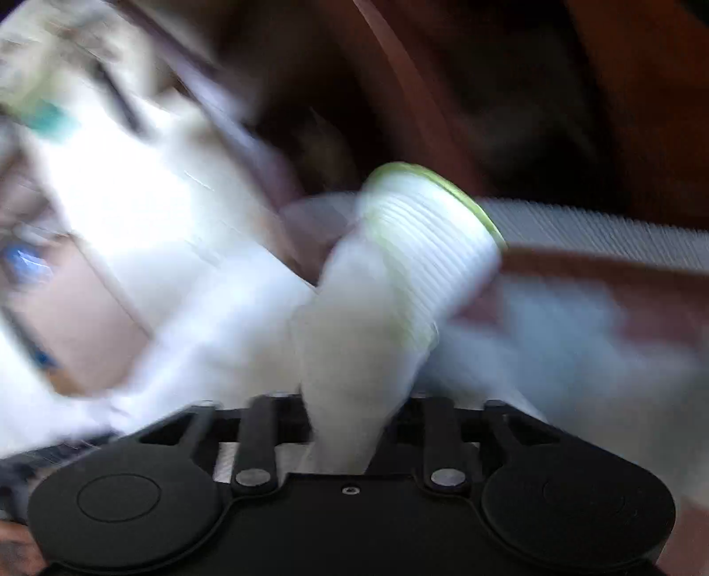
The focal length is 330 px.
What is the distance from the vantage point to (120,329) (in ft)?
3.71

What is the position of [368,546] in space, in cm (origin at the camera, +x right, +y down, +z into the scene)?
(0.4, 3.7, 4.0)

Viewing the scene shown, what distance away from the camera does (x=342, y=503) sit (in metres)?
0.05

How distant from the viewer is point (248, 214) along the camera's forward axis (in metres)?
1.34

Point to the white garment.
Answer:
(354,354)

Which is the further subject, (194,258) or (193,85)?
(194,258)

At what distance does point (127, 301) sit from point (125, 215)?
1.157 feet

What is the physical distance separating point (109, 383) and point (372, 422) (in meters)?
1.49

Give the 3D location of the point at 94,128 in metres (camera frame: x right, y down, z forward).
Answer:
(-0.998, -0.702, 0.870)

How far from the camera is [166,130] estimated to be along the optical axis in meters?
1.08

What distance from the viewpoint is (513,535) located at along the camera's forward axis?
0.121 ft

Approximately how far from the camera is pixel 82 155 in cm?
87.7

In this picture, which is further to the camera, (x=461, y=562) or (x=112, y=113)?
(x=112, y=113)

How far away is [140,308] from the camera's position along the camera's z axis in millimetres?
1166

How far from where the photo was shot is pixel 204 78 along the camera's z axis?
0.31 m

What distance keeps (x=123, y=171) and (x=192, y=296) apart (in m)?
0.61

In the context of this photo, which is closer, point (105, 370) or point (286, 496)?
point (286, 496)
